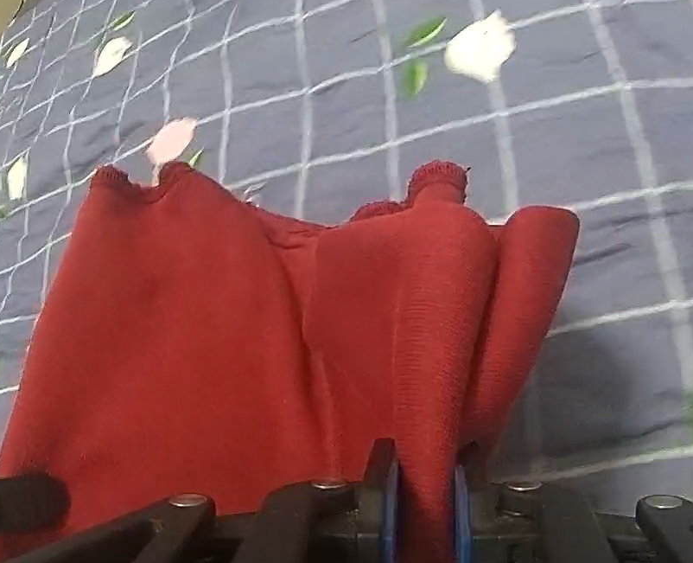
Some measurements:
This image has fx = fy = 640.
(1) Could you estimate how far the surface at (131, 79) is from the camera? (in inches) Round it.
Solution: 23 in
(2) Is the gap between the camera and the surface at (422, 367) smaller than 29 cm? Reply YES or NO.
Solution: YES
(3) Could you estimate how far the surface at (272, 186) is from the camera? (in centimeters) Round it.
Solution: 43 cm
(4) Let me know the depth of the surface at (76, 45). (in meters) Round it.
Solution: 0.69 m
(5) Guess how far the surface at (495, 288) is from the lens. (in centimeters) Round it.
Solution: 16 cm
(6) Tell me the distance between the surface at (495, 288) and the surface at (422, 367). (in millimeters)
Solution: 30 mm
